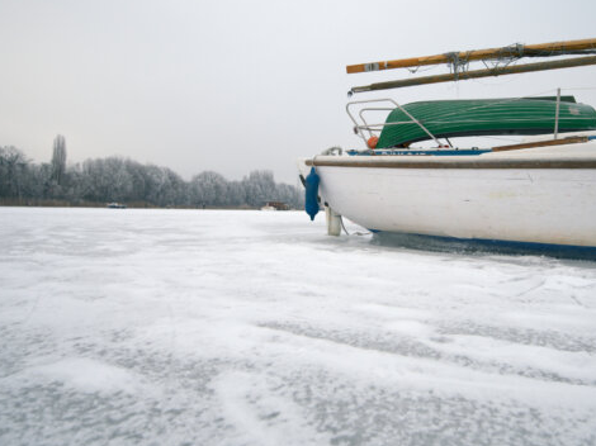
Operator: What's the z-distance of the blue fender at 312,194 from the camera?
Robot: I'd estimate 404.9 centimeters.
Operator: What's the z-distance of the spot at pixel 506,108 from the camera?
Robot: I'd estimate 374.9 centimeters.
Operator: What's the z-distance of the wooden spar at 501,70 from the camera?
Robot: I'd estimate 476.4 centimeters.
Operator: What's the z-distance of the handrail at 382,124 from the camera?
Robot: I'd estimate 383.2 centimeters.
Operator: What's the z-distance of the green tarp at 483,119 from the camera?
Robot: I'd estimate 372.5 centimeters.
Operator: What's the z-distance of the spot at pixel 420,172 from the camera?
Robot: I'd estimate 331.4 centimeters.
